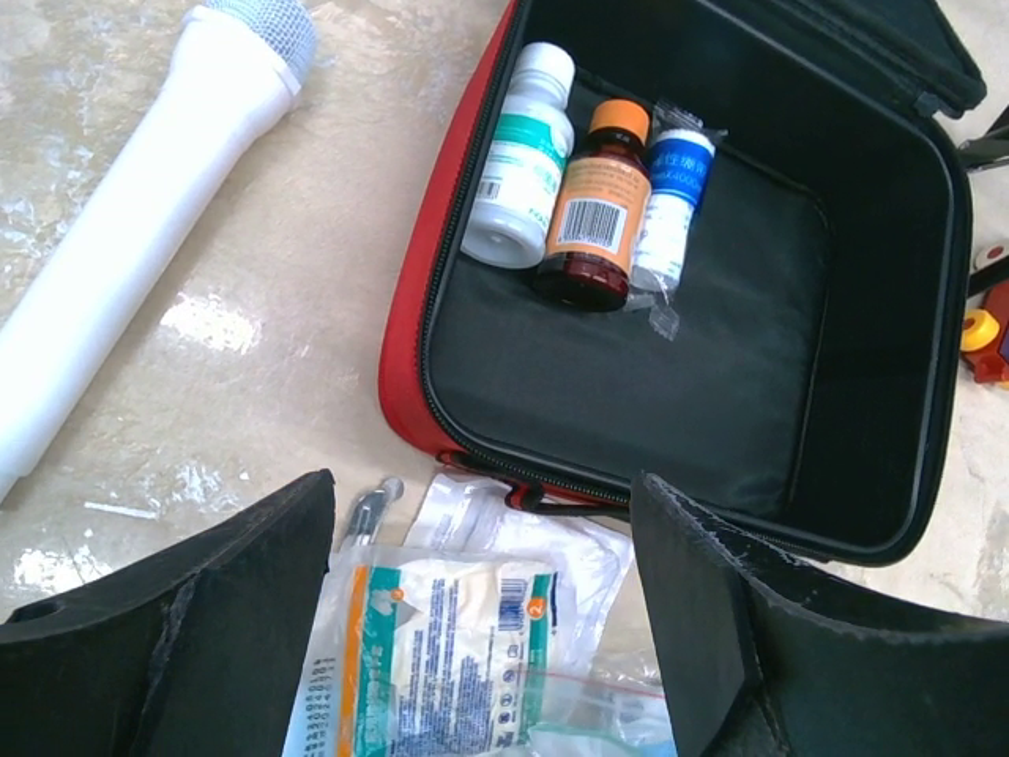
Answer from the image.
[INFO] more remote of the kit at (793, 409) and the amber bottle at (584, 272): kit
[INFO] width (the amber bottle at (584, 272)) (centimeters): 3.9
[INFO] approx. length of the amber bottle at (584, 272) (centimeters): 10.2
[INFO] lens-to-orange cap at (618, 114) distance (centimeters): 29.6
